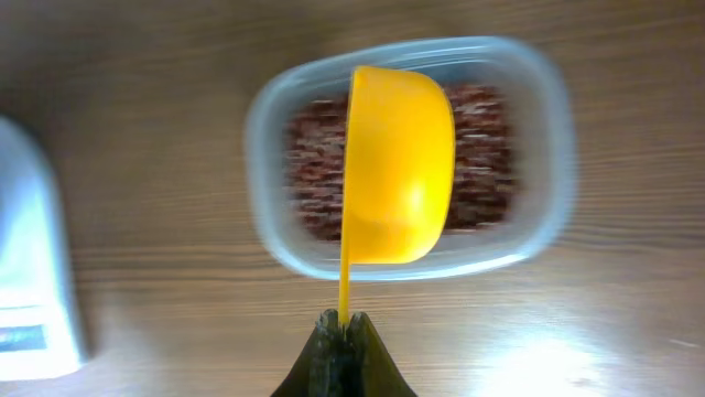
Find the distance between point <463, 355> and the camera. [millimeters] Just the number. 257
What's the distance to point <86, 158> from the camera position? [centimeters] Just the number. 28.9
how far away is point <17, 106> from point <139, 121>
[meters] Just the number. 0.112
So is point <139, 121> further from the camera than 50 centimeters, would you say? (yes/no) no
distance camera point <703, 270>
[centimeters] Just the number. 23.5
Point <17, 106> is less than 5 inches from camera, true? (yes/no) no
